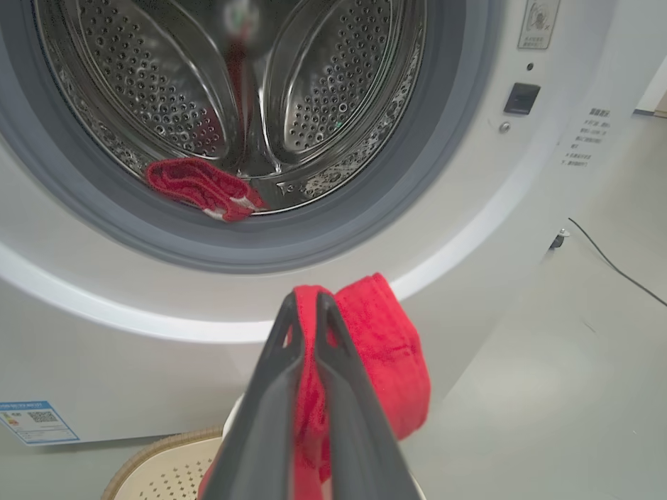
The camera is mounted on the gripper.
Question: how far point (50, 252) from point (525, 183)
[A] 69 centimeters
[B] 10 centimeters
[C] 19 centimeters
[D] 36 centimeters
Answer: [D] 36 centimeters

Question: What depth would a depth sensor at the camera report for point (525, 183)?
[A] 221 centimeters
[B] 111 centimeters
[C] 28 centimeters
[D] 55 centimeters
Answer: [C] 28 centimeters

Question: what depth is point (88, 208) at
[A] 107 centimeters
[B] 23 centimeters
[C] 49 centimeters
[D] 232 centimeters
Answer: [B] 23 centimeters

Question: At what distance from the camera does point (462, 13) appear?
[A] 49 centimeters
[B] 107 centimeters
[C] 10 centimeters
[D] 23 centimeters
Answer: [D] 23 centimeters

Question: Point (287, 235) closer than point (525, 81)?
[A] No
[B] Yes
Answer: [A] No

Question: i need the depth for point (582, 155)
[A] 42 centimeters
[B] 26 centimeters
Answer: [B] 26 centimeters

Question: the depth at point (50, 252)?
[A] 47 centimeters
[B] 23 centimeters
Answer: [B] 23 centimeters

